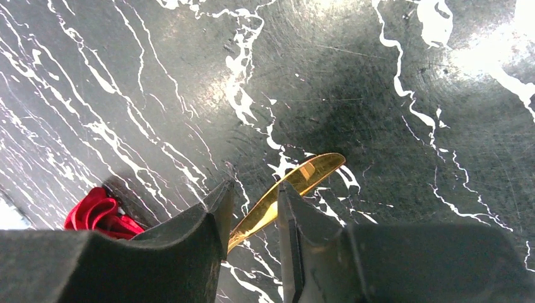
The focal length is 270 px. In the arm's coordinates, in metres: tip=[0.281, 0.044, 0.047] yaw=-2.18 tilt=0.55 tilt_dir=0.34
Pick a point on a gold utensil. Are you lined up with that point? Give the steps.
Gold utensil: at (309, 173)
Going straight down, the gripper lands at: (280, 154)
Error right in the image ≈ 0.021 m
Error up in the image ≈ -0.007 m
Image right, in the arm's axes = (cos(yaw), sin(yaw)) = (cos(-2.18), sin(-2.18)) = (-0.572, -0.820)
Image up, in the arm's axes = (-sin(yaw), cos(yaw)) = (0.820, -0.572)
Move = error right × image right + error up × image up = 0.021 × (-0.572, -0.820) + (-0.007) × (0.820, -0.572) = (-0.018, -0.013) m
New position = tip + move = (0.281, 0.044) + (-0.018, -0.013) = (0.263, 0.031) m
Length of the move = √((-0.018)² + (-0.013)²) = 0.022 m
Lined up (within 0.02 m)? 0.022 ≥ 0.02, so no
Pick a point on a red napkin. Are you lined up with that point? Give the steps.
Red napkin: at (93, 214)
Going straight down, the gripper lands at: (280, 154)
Error right in the image ≈ -0.204 m
Error up in the image ≈ -0.118 m
Image right, in the arm's axes = (cos(yaw), sin(yaw)) = (cos(-2.18), sin(-2.18)) = (-0.572, -0.820)
Image up, in the arm's axes = (-sin(yaw), cos(yaw)) = (0.820, -0.572)
Move = error right × image right + error up × image up = -0.204 × (-0.572, -0.820) + (-0.118) × (0.820, -0.572) = (0.020, 0.235) m
New position = tip + move = (0.281, 0.044) + (0.020, 0.235) = (0.301, 0.279) m
Length of the move = √(0.020² + 0.235²) = 0.236 m
Lined up (within 0.02 m)? 0.236 ≥ 0.02, so no
